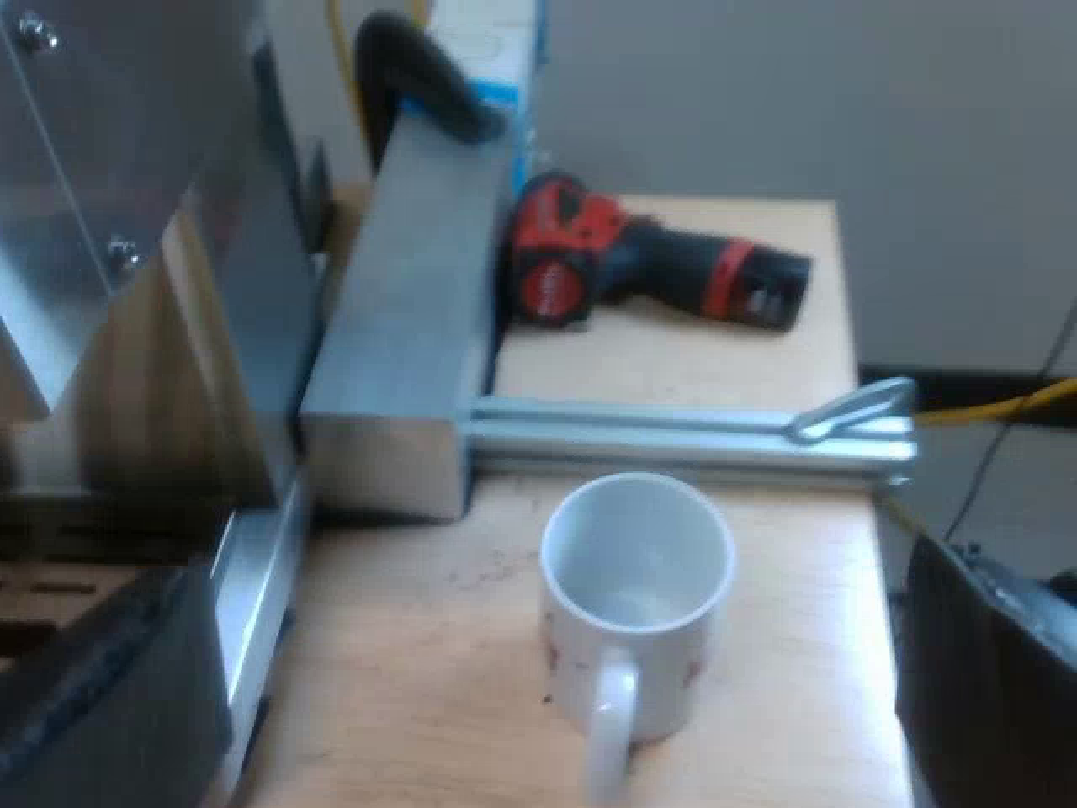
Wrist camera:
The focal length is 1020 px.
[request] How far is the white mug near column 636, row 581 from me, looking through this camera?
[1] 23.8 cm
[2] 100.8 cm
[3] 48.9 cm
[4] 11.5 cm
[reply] 3
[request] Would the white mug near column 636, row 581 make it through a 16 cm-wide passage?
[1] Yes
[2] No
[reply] 1
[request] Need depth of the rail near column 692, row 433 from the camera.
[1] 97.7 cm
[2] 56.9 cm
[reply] 2
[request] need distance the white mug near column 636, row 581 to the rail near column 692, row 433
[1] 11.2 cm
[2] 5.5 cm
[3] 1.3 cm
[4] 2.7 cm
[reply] 1
